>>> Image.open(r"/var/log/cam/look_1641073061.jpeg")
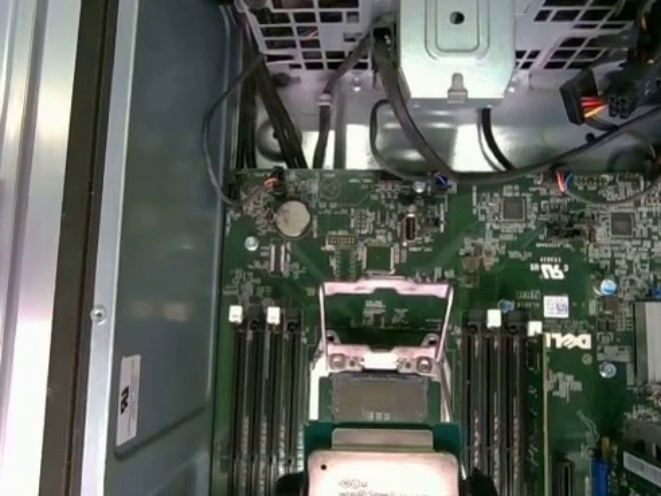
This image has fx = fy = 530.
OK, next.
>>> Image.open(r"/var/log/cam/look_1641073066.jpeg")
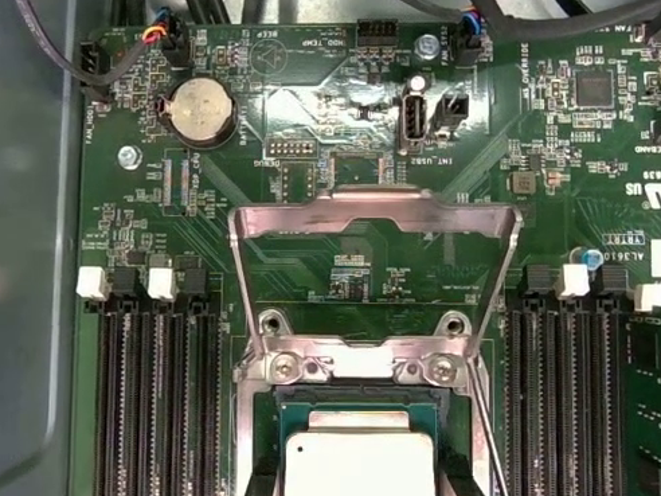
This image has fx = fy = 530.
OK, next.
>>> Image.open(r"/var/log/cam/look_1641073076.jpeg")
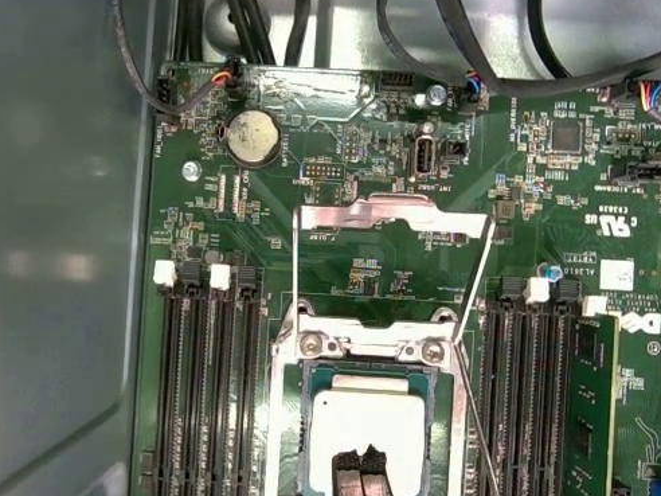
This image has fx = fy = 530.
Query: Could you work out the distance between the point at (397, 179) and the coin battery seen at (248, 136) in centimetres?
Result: About 6.0 centimetres.
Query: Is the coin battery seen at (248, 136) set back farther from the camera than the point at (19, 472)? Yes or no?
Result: Yes.
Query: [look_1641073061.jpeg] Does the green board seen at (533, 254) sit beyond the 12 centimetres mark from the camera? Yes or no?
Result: Yes.
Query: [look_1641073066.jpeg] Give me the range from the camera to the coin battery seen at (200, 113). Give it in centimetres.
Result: About 16.3 centimetres.
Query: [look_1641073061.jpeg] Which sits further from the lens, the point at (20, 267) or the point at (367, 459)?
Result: The point at (20, 267).
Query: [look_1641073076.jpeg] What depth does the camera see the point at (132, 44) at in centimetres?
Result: About 18.9 centimetres.
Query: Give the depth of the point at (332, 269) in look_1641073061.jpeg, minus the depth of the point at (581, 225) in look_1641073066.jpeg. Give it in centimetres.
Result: 13.3 centimetres.
